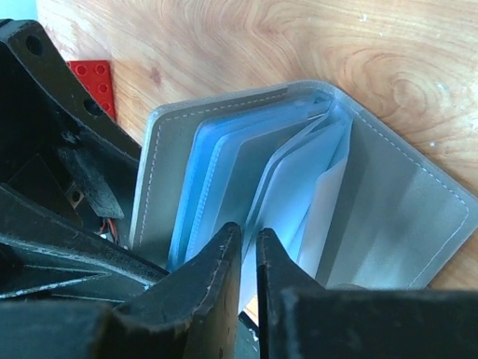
Toward the grey card holder at pixel (x=406, y=217): does the red block at pixel (x=91, y=71) go closer to the camera or farther from the camera?
closer

Determine whether the gripper fingers lie to the left or right of the red block at pixel (x=91, y=71) in image coordinates.
right

Which way, left or right, should the red block at pixel (x=91, y=71) be dragged across the image to reach the grey card holder at pixel (x=406, y=217)?
right

Considering only the image's vertical axis, to reach the red block at pixel (x=91, y=71), which way does the grey card holder at pixel (x=406, y=217) need to move?
up

